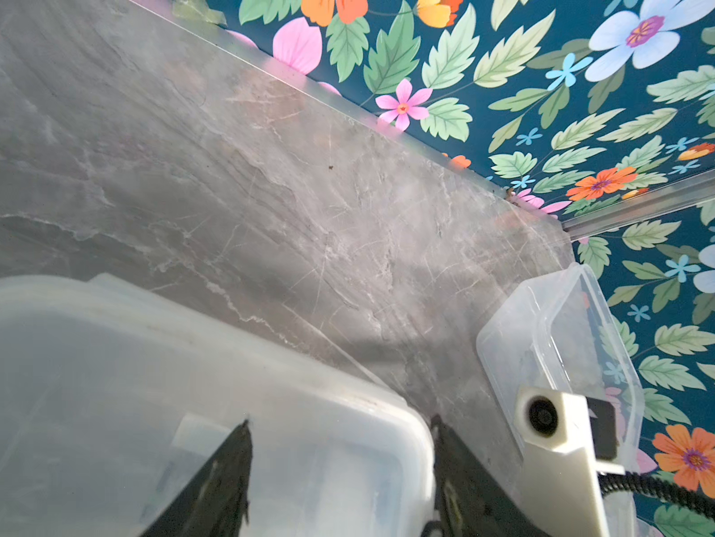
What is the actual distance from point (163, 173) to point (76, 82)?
0.056m

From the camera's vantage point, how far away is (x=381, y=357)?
22.1cm

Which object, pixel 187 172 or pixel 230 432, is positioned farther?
pixel 187 172

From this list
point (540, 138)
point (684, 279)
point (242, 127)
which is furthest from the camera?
point (684, 279)

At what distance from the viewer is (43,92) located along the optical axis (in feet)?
0.459

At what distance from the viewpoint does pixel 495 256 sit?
1.146ft

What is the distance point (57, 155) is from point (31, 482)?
13.1 cm

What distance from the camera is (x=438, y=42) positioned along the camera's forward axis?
0.882 ft

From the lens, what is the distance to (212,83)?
0.193m

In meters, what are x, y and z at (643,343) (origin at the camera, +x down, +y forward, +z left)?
(0.120, 0.528, -0.490)

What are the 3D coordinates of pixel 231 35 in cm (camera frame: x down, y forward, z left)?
(-15.6, 21.1, 9.0)

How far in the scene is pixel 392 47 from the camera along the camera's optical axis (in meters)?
0.268

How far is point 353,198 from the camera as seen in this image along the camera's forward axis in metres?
0.241

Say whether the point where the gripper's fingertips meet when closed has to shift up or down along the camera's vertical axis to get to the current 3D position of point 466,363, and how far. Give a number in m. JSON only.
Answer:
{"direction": "down", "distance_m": 0.030}

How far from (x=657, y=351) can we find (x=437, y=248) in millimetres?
502

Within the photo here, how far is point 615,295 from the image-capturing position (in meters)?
0.565

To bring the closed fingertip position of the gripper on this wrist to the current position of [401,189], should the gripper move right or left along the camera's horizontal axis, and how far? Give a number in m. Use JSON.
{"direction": "right", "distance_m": 0.042}

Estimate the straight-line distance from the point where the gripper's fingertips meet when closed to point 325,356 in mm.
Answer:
101

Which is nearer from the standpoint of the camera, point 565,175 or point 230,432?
point 230,432

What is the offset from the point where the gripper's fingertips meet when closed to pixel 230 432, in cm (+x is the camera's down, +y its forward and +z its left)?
(2.7, 5.5, 6.2)

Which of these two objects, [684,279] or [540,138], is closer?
[540,138]

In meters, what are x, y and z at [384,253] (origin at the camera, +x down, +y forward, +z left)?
(-0.011, 0.248, -0.022)

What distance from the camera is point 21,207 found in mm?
126

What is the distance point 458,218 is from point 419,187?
0.058 m

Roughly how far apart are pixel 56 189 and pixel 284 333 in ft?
0.421

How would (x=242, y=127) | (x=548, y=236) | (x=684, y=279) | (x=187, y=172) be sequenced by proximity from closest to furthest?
1. (x=187, y=172)
2. (x=242, y=127)
3. (x=548, y=236)
4. (x=684, y=279)

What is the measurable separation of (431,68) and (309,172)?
168 mm
